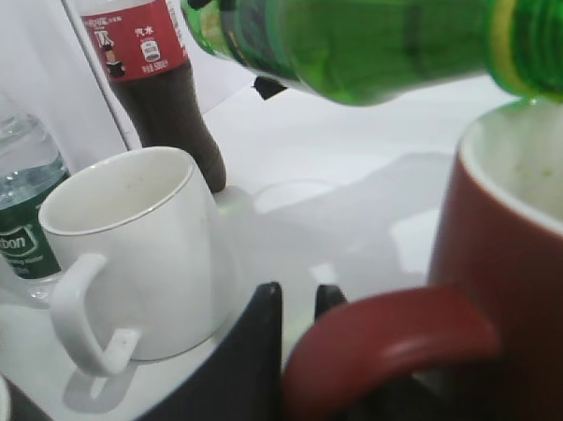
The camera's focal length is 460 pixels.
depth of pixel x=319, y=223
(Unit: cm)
32.1 cm or so.
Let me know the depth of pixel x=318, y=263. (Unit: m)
It's roughly 0.287 m from the lens.
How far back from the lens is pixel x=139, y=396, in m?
It's 0.234 m away.
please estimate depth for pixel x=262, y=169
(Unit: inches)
16.0 in from the camera.
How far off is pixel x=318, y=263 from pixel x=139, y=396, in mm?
Best guess: 122 mm.
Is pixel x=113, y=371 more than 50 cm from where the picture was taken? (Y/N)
N
